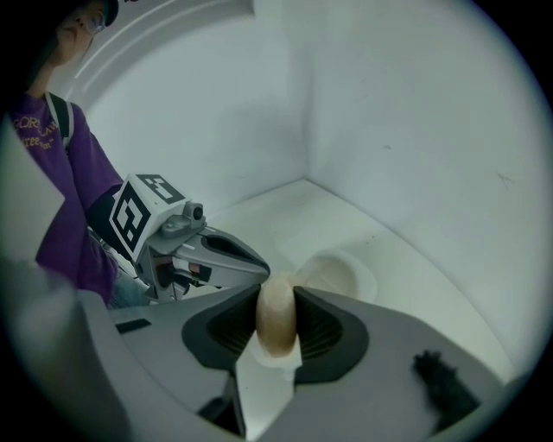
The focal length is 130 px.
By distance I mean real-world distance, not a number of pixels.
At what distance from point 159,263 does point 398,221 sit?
360 millimetres

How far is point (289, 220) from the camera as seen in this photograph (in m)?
0.347

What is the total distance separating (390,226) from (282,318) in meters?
0.269

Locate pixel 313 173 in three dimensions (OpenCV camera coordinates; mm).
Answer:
(136, -172, 471)

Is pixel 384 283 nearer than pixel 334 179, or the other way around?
pixel 384 283

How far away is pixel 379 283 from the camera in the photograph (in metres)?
0.157

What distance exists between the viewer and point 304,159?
0.489 metres

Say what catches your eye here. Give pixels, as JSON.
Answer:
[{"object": "white soap dish", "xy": [336, 274]}]

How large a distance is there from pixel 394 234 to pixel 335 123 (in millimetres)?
285

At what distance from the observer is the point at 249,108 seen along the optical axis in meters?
0.377

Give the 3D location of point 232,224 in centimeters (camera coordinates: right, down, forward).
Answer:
(-15.0, 1.6, 41.8)

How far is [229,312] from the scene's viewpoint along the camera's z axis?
0.062 metres

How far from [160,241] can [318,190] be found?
0.415 meters

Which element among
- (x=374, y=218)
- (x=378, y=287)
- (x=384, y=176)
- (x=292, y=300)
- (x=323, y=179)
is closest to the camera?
(x=292, y=300)

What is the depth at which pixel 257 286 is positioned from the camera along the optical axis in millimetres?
99

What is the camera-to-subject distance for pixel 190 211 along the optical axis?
133mm

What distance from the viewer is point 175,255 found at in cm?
9.5

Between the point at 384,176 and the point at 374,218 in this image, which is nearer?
the point at 384,176
